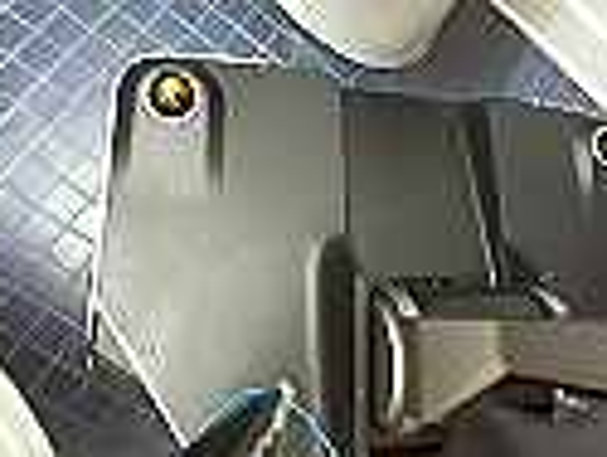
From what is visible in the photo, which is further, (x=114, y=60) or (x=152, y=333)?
(x=114, y=60)

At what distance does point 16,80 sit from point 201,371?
0.569m

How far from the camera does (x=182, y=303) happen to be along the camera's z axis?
384 millimetres

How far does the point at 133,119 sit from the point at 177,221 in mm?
105

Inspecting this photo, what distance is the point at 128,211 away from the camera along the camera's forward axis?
398 mm

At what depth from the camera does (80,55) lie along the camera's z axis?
0.704 metres

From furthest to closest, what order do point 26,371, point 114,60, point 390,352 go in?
1. point 114,60
2. point 26,371
3. point 390,352

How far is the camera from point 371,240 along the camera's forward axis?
0.476m

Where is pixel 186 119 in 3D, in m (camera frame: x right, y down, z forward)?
(-0.111, -0.104, 0.429)

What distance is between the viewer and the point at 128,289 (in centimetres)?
37.7

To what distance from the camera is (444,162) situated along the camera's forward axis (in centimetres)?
54.0

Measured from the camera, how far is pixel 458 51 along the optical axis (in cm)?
88.6

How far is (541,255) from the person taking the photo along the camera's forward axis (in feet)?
1.608

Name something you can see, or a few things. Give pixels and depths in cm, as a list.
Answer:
- white ceramic curve (361,26): 74.4 cm
- dark blue mosaic floor (21,158): 66.3 cm

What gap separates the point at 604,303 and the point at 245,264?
0.434 meters

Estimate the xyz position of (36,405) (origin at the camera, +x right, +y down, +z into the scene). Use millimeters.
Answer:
(-359, 240, 608)

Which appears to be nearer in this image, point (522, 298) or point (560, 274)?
point (522, 298)

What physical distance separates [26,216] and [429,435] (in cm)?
61.0
